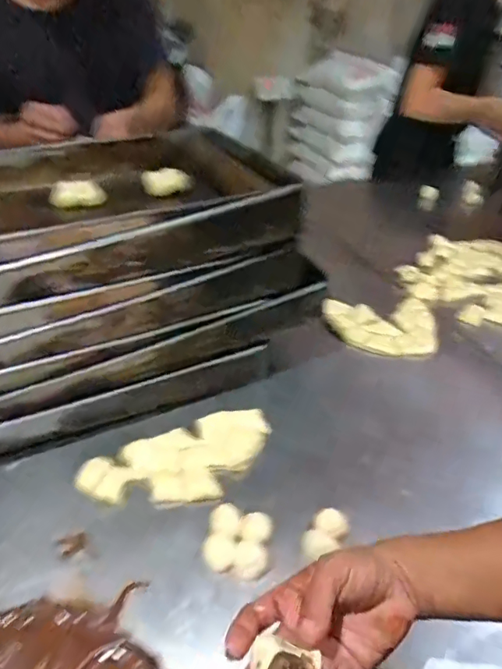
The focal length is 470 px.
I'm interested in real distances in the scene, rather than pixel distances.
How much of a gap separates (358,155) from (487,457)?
2.296 metres

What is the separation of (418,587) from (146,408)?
16.32 inches

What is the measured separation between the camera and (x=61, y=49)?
1.002 meters

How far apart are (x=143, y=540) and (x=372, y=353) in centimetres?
43.6

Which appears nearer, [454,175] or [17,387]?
[17,387]

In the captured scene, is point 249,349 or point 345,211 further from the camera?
point 345,211

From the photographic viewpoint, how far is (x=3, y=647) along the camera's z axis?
0.370 metres

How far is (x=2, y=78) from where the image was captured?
107.0 centimetres

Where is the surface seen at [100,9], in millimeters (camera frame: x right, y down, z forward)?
(-286, -616, 890)

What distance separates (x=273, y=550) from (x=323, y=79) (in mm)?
2493

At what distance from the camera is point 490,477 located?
1.871ft

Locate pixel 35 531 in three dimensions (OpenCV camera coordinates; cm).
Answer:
(-23.6, 21.6, 51.4)

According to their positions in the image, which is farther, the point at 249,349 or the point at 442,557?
the point at 249,349

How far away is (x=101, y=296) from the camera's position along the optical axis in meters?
0.519

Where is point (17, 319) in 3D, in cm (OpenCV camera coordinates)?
(-24.8, -1.6, 49.9)

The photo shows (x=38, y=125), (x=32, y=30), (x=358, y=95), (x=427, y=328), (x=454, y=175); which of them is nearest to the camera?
(x=427, y=328)

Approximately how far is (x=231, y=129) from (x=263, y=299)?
75.83 inches

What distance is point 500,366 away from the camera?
29.20 inches

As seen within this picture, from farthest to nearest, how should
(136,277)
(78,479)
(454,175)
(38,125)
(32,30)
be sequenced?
(454,175)
(32,30)
(38,125)
(78,479)
(136,277)

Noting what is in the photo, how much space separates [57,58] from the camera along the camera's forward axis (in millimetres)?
1023

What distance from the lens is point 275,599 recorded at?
1.156 ft

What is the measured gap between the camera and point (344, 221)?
1.190 metres

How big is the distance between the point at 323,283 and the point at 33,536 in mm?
466
